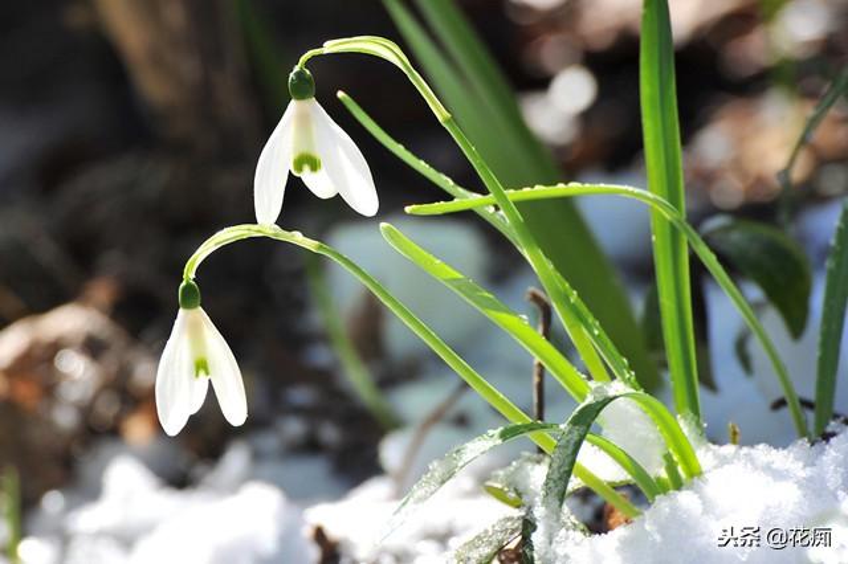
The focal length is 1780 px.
Length of the straight line joining the green stem at (x=410, y=323) and the white petal at (x=175, y=379) in m? No need to be exact. Leave out the unit.

0.05

Could you tell me the width of the drooping flower head at (x=310, y=156) in m? No need to be exact. Leave out the unit.

0.02

What's the range from the camera to the twig at (x=537, y=364) in m? No need to be exact. Leave out the unit.

0.41

